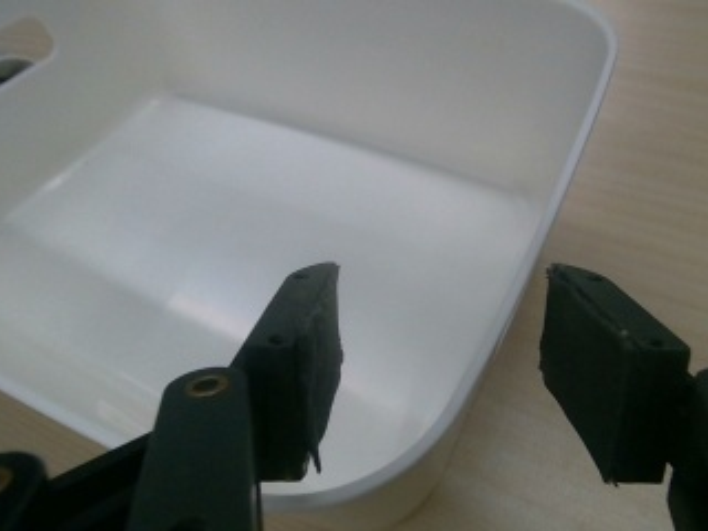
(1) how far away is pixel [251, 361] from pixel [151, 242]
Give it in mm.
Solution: 206 millimetres.
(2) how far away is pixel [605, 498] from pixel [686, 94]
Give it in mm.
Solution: 252 millimetres.
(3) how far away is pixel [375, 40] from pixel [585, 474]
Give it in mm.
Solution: 213 millimetres.
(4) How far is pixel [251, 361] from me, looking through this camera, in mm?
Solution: 74 millimetres.
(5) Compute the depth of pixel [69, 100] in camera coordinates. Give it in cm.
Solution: 28.0 centimetres.
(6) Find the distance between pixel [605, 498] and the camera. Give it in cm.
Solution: 16.1 centimetres.
